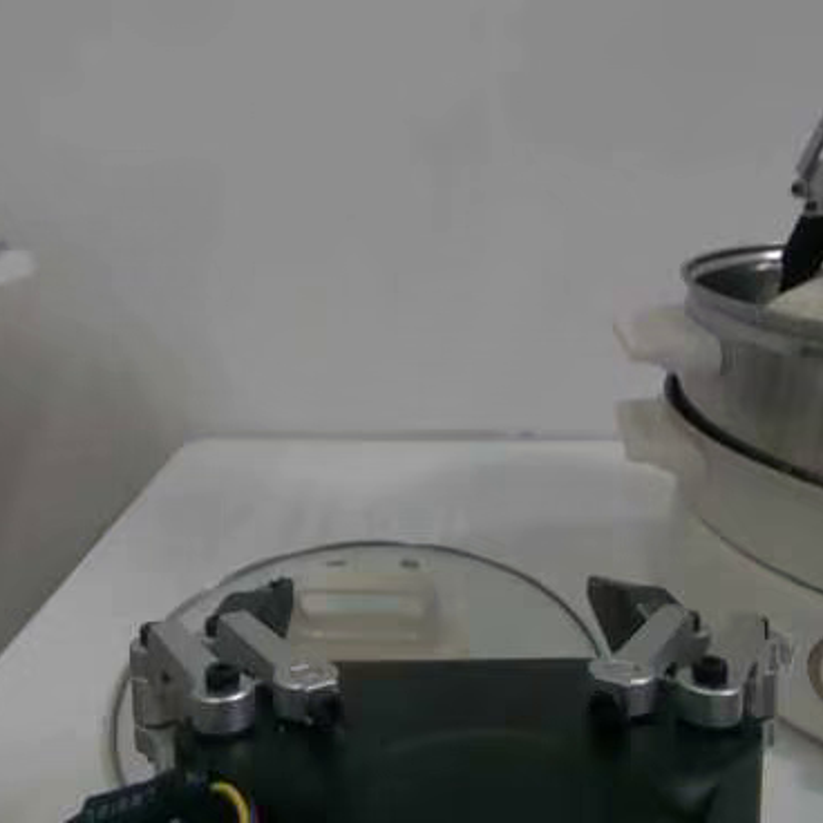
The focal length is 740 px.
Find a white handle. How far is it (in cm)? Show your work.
Location: (663, 338)
Endpoints: (624, 346), (713, 336)
Apparent size = sqrt((713 - 624)**2 + (346 - 336)**2) = 90 px
True size ~ 4.4 cm
Distance = focal length * true size / apparent size = 740 * 4.4 / 90 = 36.2 cm
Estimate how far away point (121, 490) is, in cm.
82.6
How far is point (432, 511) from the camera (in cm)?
62.3
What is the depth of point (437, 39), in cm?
63.6
